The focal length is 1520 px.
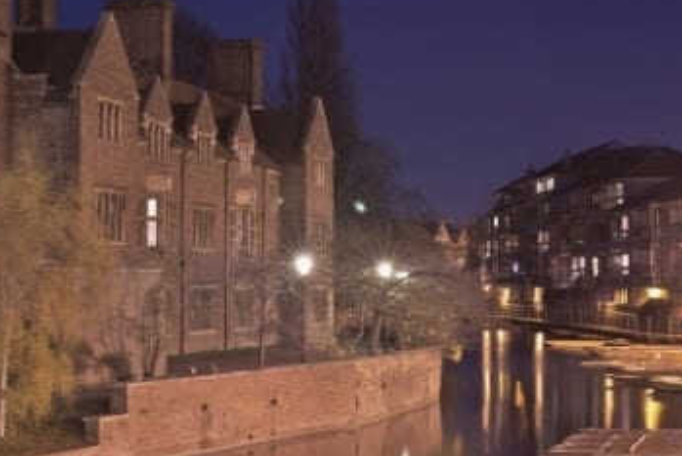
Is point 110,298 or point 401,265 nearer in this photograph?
point 110,298

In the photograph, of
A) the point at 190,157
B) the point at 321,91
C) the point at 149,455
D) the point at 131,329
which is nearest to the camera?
the point at 149,455

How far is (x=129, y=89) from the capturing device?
41.6 m

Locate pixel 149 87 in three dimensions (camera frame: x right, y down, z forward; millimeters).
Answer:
(-5651, -4151, 44863)

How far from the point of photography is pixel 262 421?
36.5 meters

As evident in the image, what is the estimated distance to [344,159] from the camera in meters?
65.3

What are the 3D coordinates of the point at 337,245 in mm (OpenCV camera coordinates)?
(-149, 671, 58001)

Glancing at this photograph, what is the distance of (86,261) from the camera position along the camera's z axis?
32.8 m

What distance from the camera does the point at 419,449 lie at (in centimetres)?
3739

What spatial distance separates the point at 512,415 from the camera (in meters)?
45.6

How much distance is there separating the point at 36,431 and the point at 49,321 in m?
2.24

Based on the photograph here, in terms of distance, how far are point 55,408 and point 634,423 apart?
57.8 feet

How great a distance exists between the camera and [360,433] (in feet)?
130

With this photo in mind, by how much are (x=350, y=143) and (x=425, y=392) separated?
64.3 feet

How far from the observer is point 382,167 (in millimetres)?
65996

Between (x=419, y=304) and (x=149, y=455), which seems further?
(x=419, y=304)

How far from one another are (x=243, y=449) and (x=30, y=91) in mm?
10944

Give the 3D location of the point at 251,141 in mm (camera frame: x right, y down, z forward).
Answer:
(-3039, -2906, 51399)

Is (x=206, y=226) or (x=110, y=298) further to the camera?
(x=206, y=226)

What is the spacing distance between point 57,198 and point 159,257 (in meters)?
9.38

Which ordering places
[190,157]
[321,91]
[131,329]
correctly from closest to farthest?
[131,329] < [190,157] < [321,91]

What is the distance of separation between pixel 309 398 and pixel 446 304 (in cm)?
1290

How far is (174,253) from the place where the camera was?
44811 millimetres
